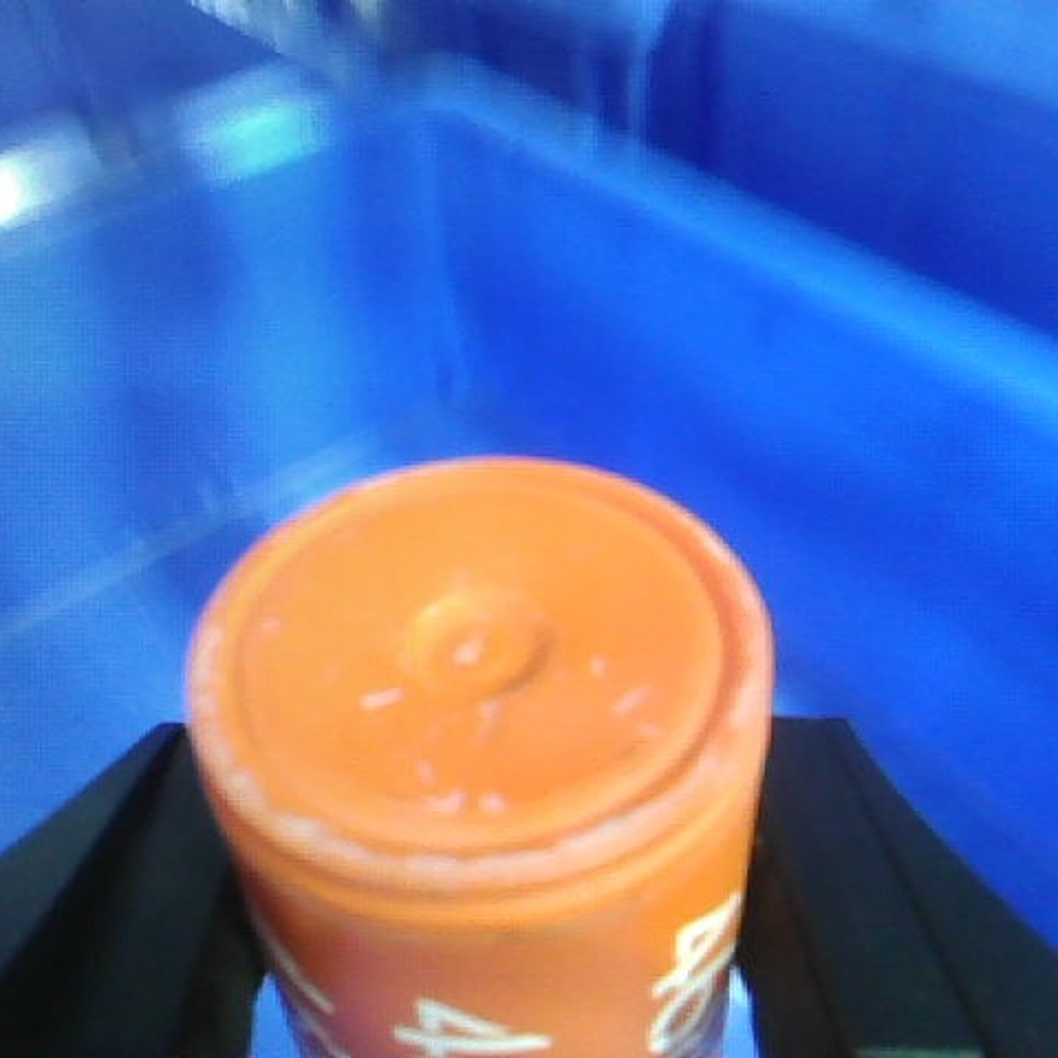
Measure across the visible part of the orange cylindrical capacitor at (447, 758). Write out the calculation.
True size ≈ 4.2 cm
Edges: (197, 758), (765, 758)
Size in the image = 765 - 197 = 568 px
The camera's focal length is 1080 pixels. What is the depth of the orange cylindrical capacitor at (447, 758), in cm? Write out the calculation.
Distance from the camera = focal length × true size / size in the image = 1080 × 4.2 / 568 = 8.0 cm
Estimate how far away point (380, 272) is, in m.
0.458
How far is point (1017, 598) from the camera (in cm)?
28.9
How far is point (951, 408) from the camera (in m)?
0.278
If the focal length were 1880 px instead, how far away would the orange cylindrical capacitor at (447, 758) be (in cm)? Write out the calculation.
Distance from the camera = focal length × true size / size in the image = 1880 × 4.2 / 568 = 13.9 cm
